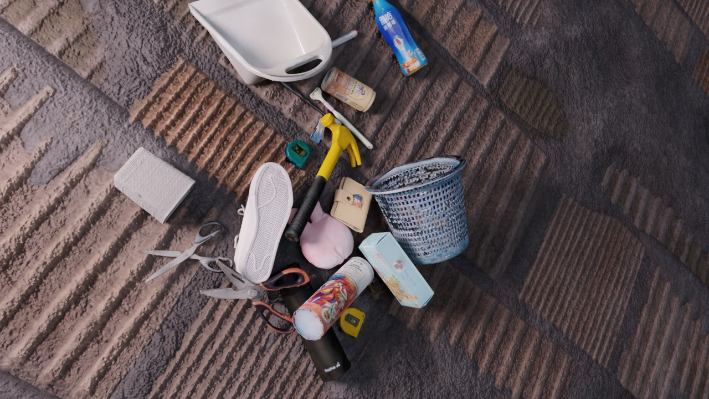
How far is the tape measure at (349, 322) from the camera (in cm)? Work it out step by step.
Edges: (357, 308), (345, 333)
Real size across the line of sight ≈ 5.9 cm
Size in pixels = √((357 - 345)² + (333 - 308)²) = 28 px
Focal length ≈ 510 px
Depth = focal length · real size / size in pixels = 510 · 5.9 / 28 = 107.5 cm
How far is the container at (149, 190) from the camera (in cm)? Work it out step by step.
Edges: (125, 162), (180, 204)
Real size across the line of sight ≈ 12.6 cm
Size in pixels = √((180 - 125)² + (204 - 162)²) = 69 px
Depth = focal length · real size / size in pixels = 510 · 12.6 / 69 = 93.1 cm
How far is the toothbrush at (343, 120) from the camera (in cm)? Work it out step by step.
Edges: (315, 88), (372, 149)
Real size across the line of sight ≈ 19.1 cm
Size in pixels = √((372 - 315)² + (149 - 88)²) = 83 px
Depth = focal length · real size / size in pixels = 510 · 19.1 / 83 = 117.4 cm
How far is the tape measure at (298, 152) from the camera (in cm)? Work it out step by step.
Edges: (303, 141), (290, 162)
Real size across the line of sight ≈ 5.4 cm
Size in pixels = √((303 - 290)² + (162 - 141)²) = 25 px
Depth = focal length · real size / size in pixels = 510 · 5.4 / 25 = 110.2 cm
